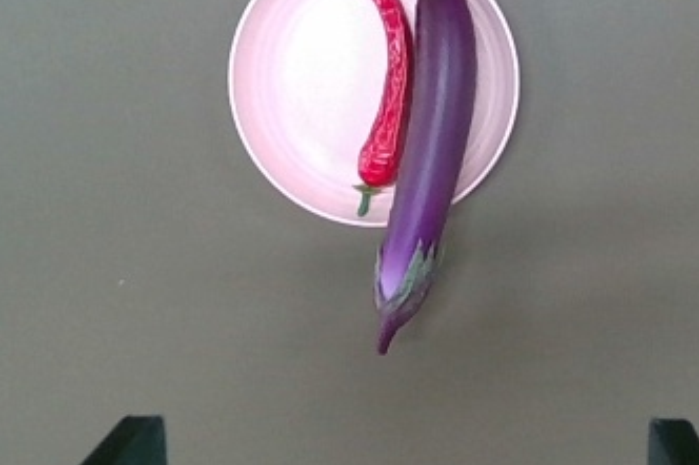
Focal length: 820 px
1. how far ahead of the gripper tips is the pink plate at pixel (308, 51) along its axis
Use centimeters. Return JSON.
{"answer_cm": 41.5}
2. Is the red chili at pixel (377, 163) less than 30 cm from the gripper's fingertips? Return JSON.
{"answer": false}
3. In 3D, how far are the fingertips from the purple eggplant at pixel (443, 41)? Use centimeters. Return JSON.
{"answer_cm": 36.9}
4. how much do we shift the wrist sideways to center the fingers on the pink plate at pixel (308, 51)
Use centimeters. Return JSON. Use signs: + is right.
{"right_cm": -9.7}
